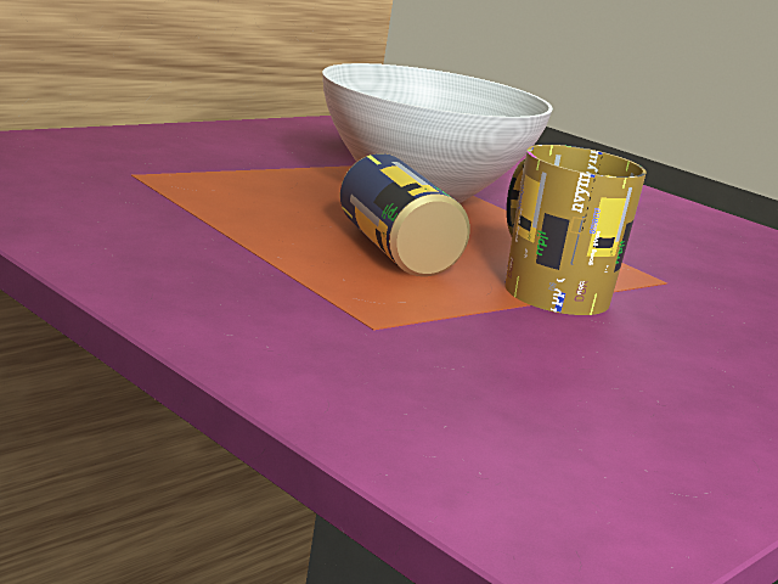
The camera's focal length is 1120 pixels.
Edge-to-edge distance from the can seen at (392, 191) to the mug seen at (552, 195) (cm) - 3.2 centimeters
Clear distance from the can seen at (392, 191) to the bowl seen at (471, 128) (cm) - 3.3 centimeters
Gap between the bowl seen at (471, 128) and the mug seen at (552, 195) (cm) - 7.4 centimeters
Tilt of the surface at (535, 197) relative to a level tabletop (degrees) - 89 deg
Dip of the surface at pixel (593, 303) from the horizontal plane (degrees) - 87 deg
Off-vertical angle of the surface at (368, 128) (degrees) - 25 deg
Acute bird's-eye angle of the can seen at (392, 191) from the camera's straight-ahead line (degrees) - 25 deg
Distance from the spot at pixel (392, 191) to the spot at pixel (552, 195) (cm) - 12.8 centimeters
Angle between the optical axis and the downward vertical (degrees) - 70 deg
